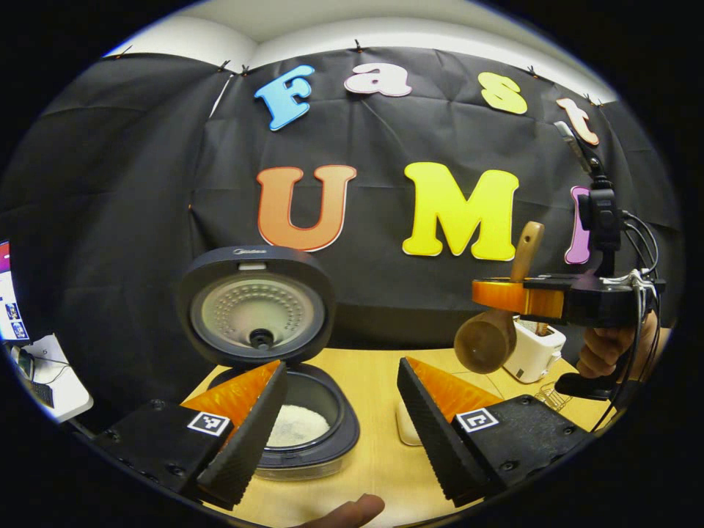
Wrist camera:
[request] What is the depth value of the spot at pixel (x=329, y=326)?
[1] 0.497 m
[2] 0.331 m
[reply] [2] 0.331 m
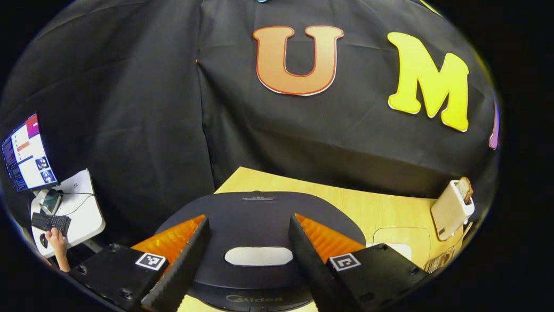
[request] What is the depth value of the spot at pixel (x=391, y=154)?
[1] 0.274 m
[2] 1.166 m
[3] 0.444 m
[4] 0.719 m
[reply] [3] 0.444 m
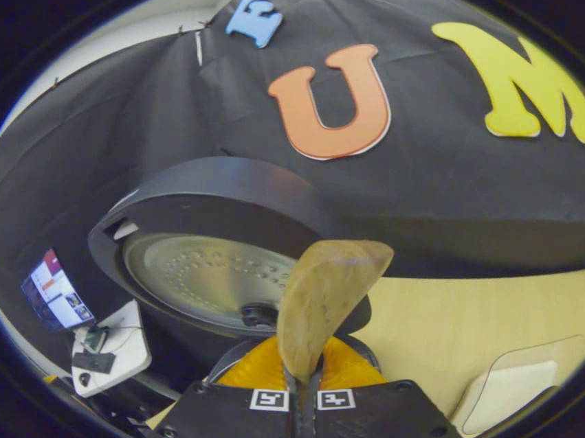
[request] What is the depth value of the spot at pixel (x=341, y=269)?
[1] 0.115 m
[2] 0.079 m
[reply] [2] 0.079 m
